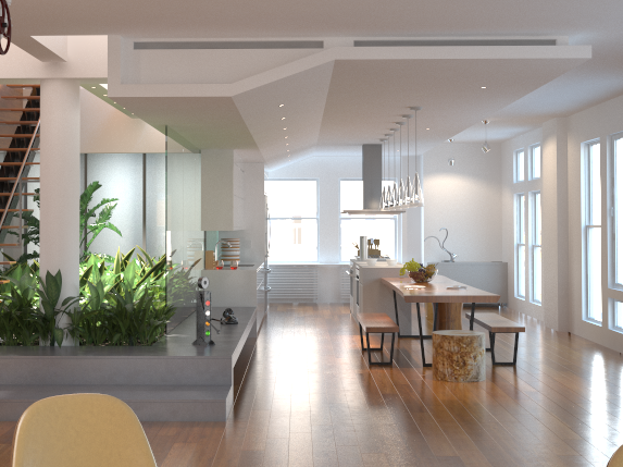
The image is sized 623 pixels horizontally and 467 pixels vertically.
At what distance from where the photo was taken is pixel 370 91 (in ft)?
27.8

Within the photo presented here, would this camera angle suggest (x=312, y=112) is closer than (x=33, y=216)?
Yes

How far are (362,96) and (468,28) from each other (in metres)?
2.22

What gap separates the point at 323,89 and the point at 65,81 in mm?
2163

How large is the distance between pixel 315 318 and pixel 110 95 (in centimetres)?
770

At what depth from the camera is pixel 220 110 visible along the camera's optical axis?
7.61m

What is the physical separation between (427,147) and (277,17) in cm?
875

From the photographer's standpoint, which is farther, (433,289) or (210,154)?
(210,154)

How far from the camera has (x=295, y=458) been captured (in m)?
5.66

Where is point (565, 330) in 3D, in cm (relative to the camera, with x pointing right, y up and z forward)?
(320, -122, 1232)

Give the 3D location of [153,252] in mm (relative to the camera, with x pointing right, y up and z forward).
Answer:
(-2014, -235, 12264)

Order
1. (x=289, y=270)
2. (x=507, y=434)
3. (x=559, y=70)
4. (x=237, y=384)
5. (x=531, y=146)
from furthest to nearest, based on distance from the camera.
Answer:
(x=289, y=270) > (x=531, y=146) > (x=237, y=384) > (x=559, y=70) > (x=507, y=434)

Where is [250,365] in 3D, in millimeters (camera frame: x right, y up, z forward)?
(-591, -1271, 9365)

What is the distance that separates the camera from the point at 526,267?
47.6ft

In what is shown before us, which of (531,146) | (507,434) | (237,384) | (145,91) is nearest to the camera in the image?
(507,434)

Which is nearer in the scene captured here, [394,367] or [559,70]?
[559,70]

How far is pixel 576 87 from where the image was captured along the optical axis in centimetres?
959

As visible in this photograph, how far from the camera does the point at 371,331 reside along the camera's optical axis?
9.22 m

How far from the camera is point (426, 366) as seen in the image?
30.5 feet

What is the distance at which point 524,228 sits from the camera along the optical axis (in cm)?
1461

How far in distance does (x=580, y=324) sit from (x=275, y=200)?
658 cm

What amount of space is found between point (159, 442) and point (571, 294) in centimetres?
742

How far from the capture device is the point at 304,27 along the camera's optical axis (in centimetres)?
656
